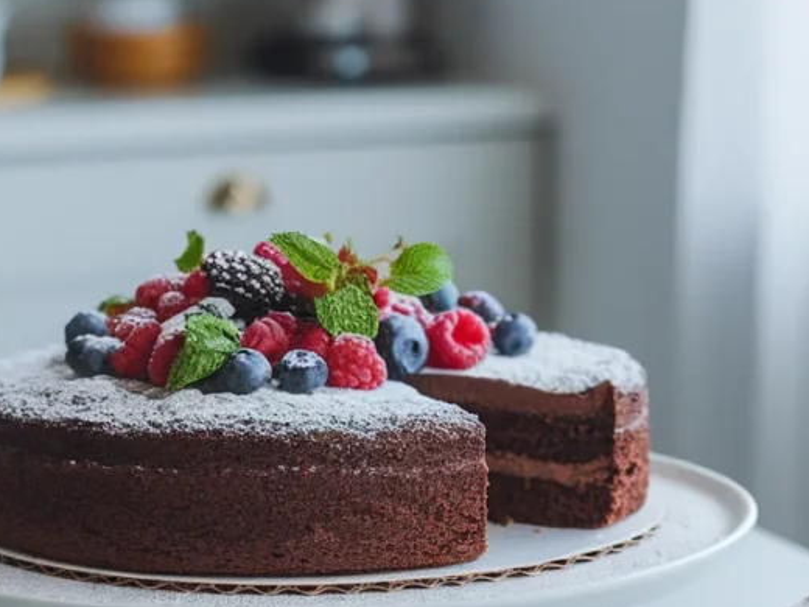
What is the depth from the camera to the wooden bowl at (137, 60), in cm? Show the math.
Edges: (70, 53), (203, 53)
Actual size across the line of sight ≈ 8.8 cm
Apparent size = 203 - 70 = 133 px
Focal length ≈ 3590 px
Depth = focal length * actual size / apparent size = 3590 * 8.8 / 133 = 237.5 cm
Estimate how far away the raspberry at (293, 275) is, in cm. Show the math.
Edges: (254, 246), (318, 297)
Actual size across the line of sight ≈ 2.9 cm
Apparent size = sqrt((318 - 254)^2 + (297 - 246)^2) = 82 px
Depth = focal length * actual size / apparent size = 3590 * 2.9 / 82 = 127.0 cm
